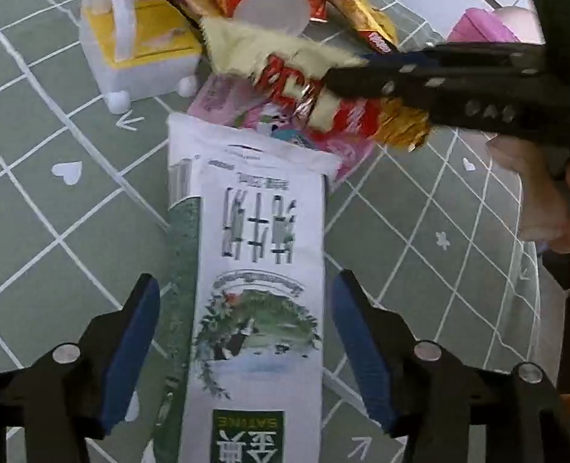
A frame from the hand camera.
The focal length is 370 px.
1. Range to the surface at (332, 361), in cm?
It's about 17.5 centimeters away.
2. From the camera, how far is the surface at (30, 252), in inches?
That's 5.2 inches.
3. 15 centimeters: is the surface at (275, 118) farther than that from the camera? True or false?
True.
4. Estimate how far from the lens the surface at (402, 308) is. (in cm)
Somewhere near 20.7 centimeters.
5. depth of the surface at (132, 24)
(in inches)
The camera is 5.7 inches from the surface at (132, 24).
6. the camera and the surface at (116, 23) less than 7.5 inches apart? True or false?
True.
